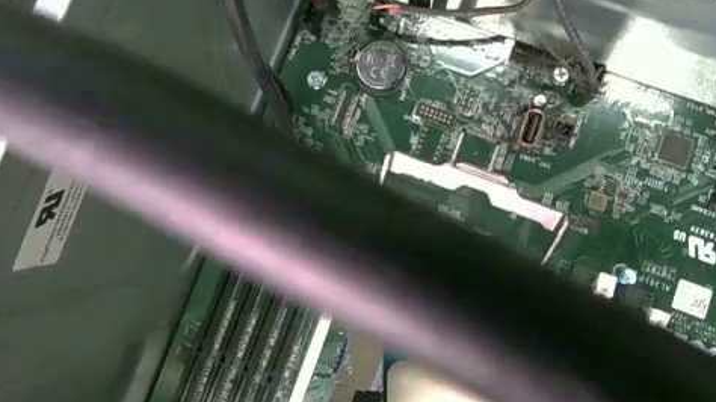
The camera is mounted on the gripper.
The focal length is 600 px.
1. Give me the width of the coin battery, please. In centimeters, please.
2.1 cm.
